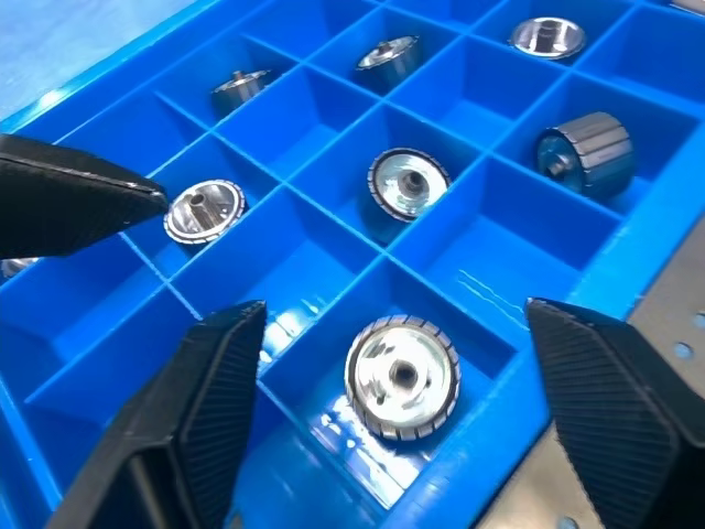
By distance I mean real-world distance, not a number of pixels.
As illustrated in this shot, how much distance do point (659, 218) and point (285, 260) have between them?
0.140 m

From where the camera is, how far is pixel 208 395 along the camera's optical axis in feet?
0.219

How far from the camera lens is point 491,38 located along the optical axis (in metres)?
0.211

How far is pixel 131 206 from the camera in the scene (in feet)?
0.325

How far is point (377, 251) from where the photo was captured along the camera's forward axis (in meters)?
0.157

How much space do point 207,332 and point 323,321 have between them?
6.9 centimetres

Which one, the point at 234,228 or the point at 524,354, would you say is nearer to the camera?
the point at 524,354

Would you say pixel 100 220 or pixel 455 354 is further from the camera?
pixel 455 354

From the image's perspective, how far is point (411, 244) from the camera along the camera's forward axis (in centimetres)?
16.2

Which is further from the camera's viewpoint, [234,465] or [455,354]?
[455,354]

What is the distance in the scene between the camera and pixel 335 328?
154 mm

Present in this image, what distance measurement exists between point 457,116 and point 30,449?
0.721 ft

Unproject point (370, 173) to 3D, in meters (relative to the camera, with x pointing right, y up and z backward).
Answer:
(0.010, 0.038, -0.183)

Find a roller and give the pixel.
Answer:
(401,374)

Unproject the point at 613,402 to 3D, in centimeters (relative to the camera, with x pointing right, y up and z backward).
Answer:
(4.3, -2.3, -7.0)

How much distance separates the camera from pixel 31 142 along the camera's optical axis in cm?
9.5

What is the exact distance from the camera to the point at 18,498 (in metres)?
0.109

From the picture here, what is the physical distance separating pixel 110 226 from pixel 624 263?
13.1cm
